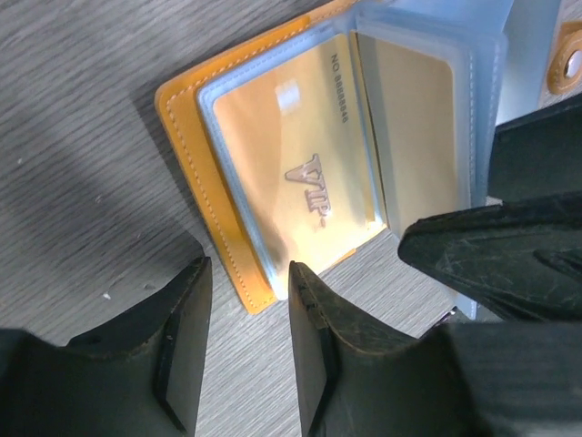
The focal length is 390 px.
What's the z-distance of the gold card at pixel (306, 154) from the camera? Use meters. around 0.138 m
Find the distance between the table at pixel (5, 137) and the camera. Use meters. around 0.096 m
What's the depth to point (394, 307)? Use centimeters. around 23.7 cm
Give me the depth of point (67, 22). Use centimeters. around 9.4 cm
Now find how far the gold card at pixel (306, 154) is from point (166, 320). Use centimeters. around 7.7 cm
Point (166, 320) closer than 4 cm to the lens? no
